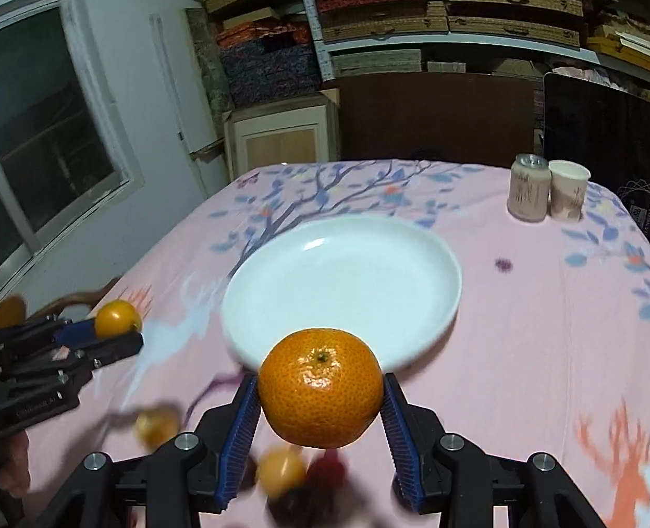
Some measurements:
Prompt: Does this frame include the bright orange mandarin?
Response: Yes

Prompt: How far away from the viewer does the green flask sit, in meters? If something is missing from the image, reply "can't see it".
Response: can't see it

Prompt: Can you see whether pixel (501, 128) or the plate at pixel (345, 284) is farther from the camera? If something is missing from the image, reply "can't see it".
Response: Pixel (501, 128)

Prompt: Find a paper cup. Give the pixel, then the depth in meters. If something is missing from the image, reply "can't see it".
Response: (568, 191), 0.369 m

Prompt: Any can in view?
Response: Yes

